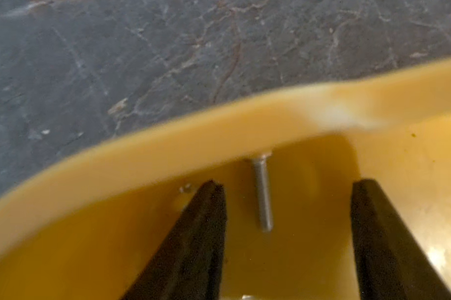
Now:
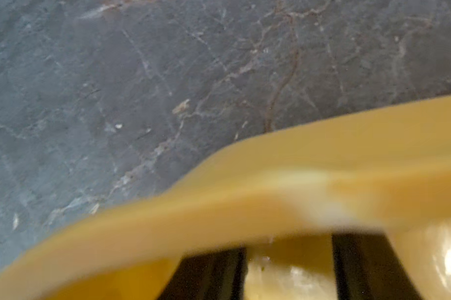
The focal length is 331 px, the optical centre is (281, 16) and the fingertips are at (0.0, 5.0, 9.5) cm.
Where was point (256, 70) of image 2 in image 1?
[198, 65]
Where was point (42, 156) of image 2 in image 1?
out of view
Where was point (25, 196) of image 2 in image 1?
out of view
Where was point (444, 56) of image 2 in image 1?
[372, 45]
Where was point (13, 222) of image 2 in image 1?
out of view
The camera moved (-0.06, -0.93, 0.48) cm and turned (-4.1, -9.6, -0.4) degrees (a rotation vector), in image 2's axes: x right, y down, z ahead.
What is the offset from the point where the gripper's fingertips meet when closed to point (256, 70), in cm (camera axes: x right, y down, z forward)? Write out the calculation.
In image 1: (198, 65)
Lens distortion: small
With the camera's turn undone = (198, 65) rotated by (4.1, 9.6, 0.4) degrees = (255, 40)
Parallax in y = 40 − 70 = -30 px
Pixels from centre = 40 − 16 = 24 px
Depth = (focal length × move down − pixels from centre × move ahead) / parallax = (331 × (-0.93) − 24 × 0.48) / (-30) = (-307.83 − 11.52) / (-30) = -319.35 / (-30) = 10.6 cm
Right of the camera = (x − centre x) × depth / focal length = (256 − 281) × 10.6 / 331 = -0.8 cm
Down from the camera = (y − centre y) × depth / focal length = (70 − 16) × 10.6 / 331 = 1.7 cm
From the fingertips = (right, down, depth) − fingertips = (-0.8, 1.7, 10.6) − (0.0, 5.0, 9.5) = (-0.8, -3.3, 1.1) cm
If I closed now, would that point be between the fingertips? no
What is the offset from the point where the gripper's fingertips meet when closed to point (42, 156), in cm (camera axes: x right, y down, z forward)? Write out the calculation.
In image 1: out of view, so can't triangulate
Depth by eye ≈ 11.8 cm
Right of the camera ≈ -8.6 cm
Down from the camera ≈ 4.7 cm
From the fingertips = (right, down, depth) − fingertips = (-8.6, 4.7, 11.8) − (0.0, 5.0, 9.5) = (-8.6, -0.3, 2.3) cm
If I closed now, would that point be between the fingertips? no
